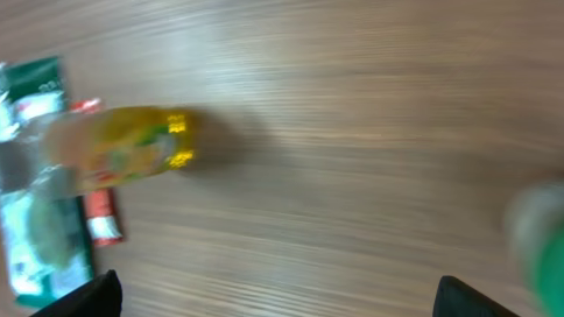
Relative to the camera, point (385, 248) sits at a depth of 28.5 centimetres.
The camera is separated from point (466, 94) by 24.7 centimetres.
Point (284, 82) lies at roughly 29.7 centimetres from the camera.
The 3D distance between point (499, 48) and point (41, 152) comes to 29.5 centimetres.
Point (431, 105) has a depth from the camera of 25.6 centimetres.
In camera coordinates, point (499, 48) has a depth of 23.5 centimetres.
